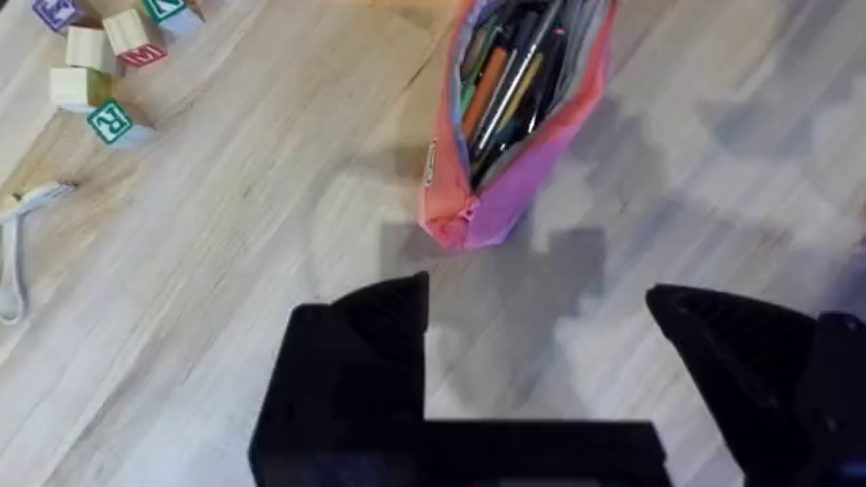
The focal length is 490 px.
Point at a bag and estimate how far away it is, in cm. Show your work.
Position in the image: (508, 163)
Edge pixels: (439, 106), (576, 132)
Apparent size = √((576 − 439)² + (132 − 106)²) = 139 px
True size ≈ 10.1 cm
Depth = focal length × true size ÷ apparent size = 490 × 10.1 ÷ 139 = 35.6 cm
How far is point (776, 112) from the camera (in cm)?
41.7
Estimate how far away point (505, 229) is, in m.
0.41
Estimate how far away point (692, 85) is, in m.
0.42
